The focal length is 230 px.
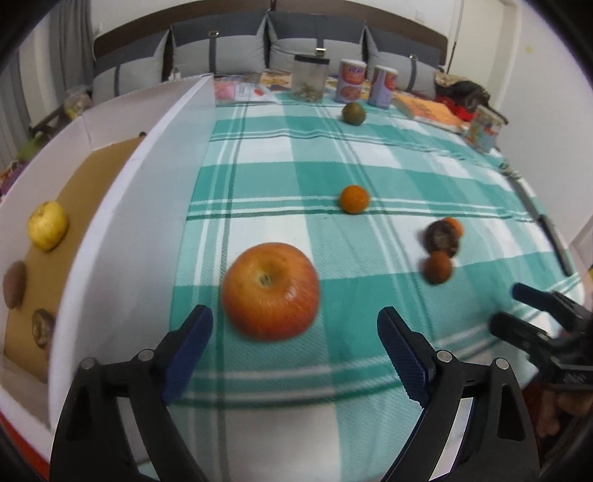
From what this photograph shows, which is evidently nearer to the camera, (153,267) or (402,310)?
(153,267)

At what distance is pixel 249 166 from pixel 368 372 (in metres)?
0.27

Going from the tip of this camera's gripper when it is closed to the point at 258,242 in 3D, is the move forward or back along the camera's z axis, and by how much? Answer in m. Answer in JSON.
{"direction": "forward", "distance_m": 0.080}

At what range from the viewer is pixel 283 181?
26.7cm

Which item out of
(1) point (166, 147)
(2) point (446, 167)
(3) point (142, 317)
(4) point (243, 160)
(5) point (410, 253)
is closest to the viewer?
(3) point (142, 317)

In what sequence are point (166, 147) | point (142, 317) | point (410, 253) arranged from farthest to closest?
1. point (410, 253)
2. point (166, 147)
3. point (142, 317)

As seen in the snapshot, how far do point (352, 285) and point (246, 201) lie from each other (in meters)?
0.14

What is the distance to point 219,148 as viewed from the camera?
0.31m

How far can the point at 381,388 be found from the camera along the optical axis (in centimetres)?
13.6

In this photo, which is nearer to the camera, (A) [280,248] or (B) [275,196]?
(A) [280,248]

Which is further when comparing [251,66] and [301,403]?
[251,66]

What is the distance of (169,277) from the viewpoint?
0.552 feet

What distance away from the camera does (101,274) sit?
0.08 m

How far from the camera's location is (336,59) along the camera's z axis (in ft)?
3.18

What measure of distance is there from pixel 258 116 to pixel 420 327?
0.43 metres

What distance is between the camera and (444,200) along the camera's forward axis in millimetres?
277

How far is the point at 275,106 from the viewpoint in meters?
0.43

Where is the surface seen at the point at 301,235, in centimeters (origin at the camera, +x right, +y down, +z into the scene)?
(0.7, -0.9, 21.9)

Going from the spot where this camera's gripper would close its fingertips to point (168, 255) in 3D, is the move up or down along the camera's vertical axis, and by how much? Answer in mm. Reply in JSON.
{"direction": "up", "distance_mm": 26}

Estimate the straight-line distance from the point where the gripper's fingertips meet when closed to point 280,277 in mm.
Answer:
18

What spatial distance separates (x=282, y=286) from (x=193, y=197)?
0.17 metres

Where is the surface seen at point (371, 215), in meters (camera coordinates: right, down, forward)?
(0.086, -0.033, 0.242)

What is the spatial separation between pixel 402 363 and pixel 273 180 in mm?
238

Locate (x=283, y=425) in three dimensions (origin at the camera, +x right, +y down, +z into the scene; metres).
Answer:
(-0.007, 0.121, 0.119)

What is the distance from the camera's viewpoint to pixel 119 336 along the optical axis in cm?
8.4

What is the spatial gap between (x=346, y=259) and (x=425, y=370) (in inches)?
5.75

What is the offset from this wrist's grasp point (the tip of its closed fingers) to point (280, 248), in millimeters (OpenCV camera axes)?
(-8, -33, 17)
